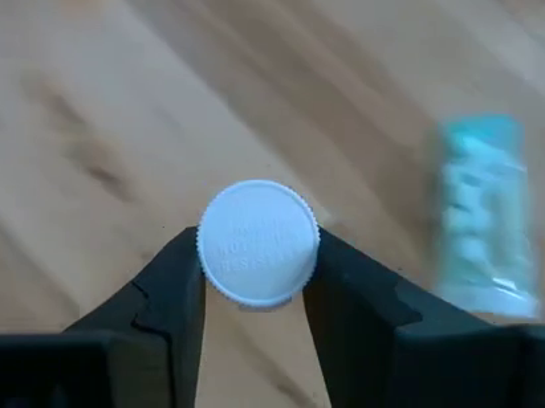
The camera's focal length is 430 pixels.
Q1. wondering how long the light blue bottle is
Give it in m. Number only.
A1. 0.067

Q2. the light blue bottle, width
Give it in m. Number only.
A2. 0.032

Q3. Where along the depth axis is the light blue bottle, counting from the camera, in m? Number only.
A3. 0.147

